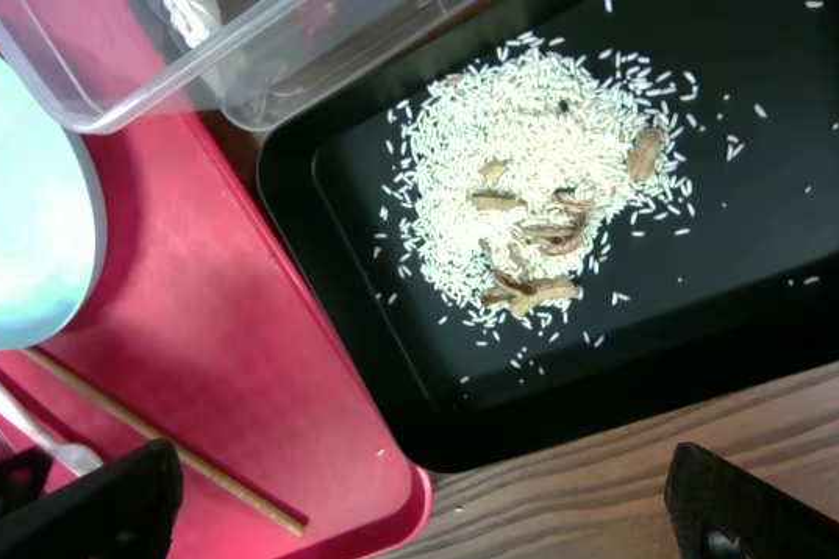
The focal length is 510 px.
**Question:** Along the line the hand is pointing, how far ahead of the fingertips does the pale blue plate at (x=16, y=205) lie, in millimeters?
**Answer:** 214 mm

**Question:** Along the line the hand is pointing, how far ahead of the fingertips does the black tray at (x=714, y=333) lie, in millimeters?
**Answer:** 142 mm

**Question:** How far do I shift left or right to line up with the black tray at (x=714, y=333), in millimeters?
**Answer:** 142 mm to the right

